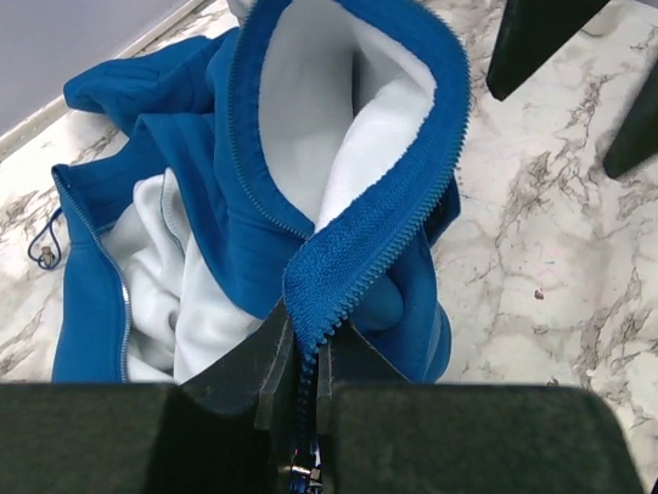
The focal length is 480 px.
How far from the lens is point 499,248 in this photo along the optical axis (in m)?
0.457

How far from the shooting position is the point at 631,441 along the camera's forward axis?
1.213 ft

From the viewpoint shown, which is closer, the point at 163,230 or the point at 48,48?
the point at 163,230

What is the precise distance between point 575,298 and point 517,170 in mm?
148

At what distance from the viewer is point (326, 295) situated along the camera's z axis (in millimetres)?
109

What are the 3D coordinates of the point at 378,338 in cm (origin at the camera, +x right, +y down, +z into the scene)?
(1.6, 3.0, 15.4)

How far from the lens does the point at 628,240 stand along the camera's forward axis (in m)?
0.452

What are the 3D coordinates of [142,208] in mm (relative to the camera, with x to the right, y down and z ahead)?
(-151, -31, 387)

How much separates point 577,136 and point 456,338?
27.4 cm

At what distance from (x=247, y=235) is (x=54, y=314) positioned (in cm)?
24.0

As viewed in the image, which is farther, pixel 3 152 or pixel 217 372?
pixel 3 152

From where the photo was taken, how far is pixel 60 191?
395 millimetres

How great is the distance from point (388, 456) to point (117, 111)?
0.516 m

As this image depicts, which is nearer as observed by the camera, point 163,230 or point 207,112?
point 163,230

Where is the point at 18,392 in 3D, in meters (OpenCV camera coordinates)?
(-0.022, 0.011, 0.035)

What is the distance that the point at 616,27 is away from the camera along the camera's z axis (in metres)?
0.591

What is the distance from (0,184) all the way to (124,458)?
24.57 inches

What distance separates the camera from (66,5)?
1.833 feet

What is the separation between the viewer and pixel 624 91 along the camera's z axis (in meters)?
0.540

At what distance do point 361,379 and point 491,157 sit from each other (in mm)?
474

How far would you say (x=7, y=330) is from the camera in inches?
17.70

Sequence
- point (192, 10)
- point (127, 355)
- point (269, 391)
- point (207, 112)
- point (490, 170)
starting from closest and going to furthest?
point (269, 391) < point (127, 355) < point (207, 112) < point (490, 170) < point (192, 10)

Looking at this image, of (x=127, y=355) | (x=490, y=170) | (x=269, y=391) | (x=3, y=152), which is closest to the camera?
(x=269, y=391)
